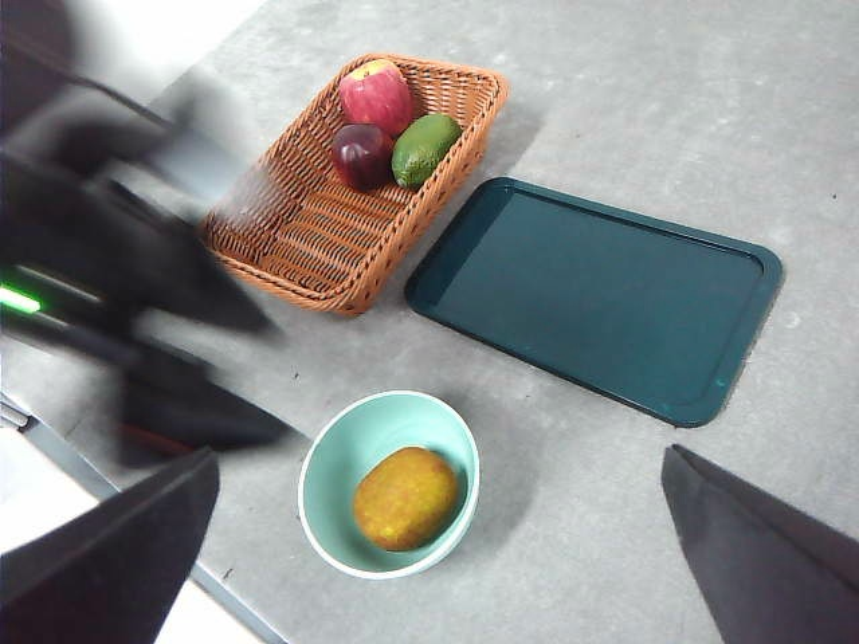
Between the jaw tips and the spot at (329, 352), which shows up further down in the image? the jaw tips
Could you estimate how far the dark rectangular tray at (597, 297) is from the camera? 47.7 centimeters
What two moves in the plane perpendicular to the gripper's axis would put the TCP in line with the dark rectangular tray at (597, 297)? 12.4 centimeters to the right, 8.4 centimeters down
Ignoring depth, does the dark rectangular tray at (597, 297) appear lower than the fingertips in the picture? no
